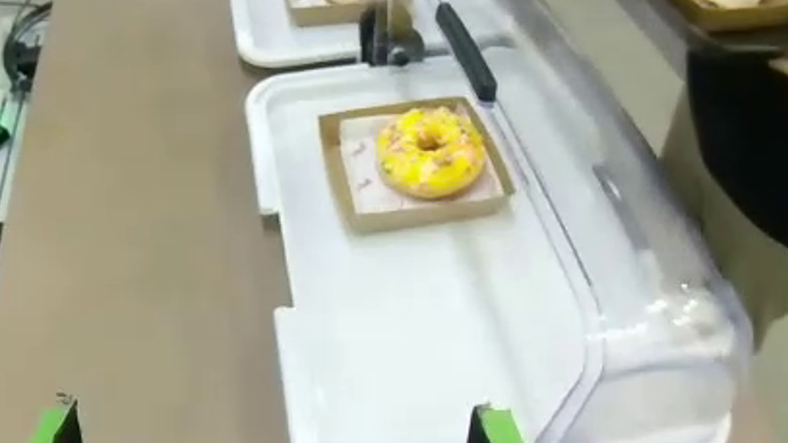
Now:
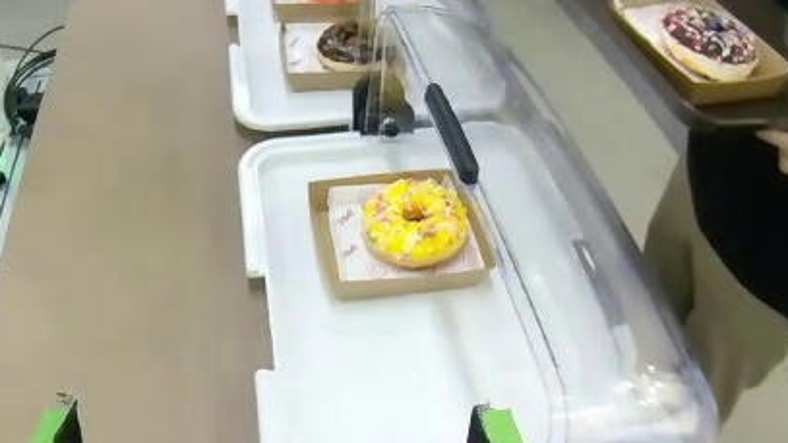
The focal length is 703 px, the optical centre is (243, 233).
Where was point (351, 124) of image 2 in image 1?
[359, 56]
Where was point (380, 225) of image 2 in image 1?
[395, 156]
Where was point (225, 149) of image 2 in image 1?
[231, 88]
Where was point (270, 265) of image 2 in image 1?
[283, 202]
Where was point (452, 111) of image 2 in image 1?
[466, 30]
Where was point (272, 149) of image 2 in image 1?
[278, 85]
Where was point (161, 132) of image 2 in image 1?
[165, 75]
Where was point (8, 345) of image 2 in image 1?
[19, 298]
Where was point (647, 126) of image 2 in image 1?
[654, 59]
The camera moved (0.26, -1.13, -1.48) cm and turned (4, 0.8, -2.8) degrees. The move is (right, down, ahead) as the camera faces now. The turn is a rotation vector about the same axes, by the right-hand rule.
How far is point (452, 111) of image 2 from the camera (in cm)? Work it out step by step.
In image 1: (466, 30)
Lens distortion: too large to triangulate
Estimated depth ≈ 43.6 cm
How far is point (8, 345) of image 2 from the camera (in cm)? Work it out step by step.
In image 1: (19, 298)
Lens distortion: too large to triangulate
Estimated depth ≈ 58.6 cm
